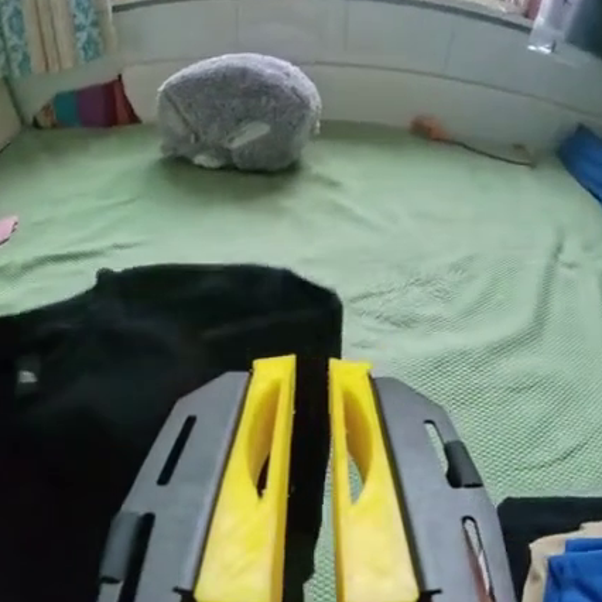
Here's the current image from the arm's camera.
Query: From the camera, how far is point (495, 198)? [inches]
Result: 32.2
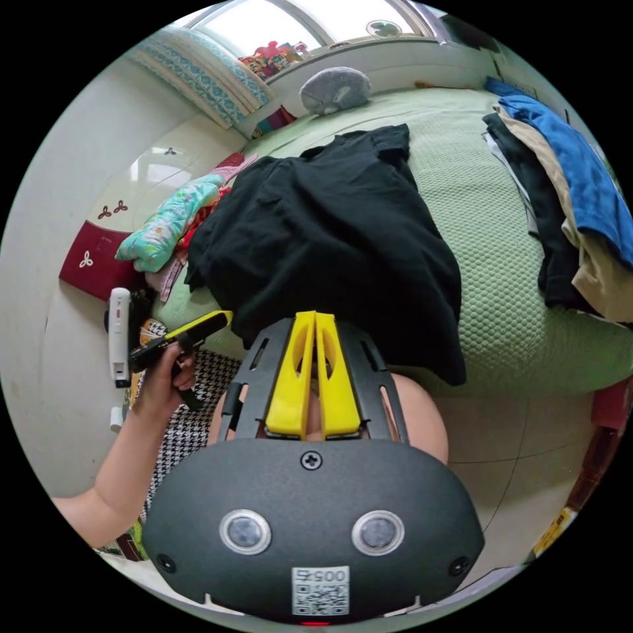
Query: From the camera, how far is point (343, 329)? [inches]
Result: 4.0
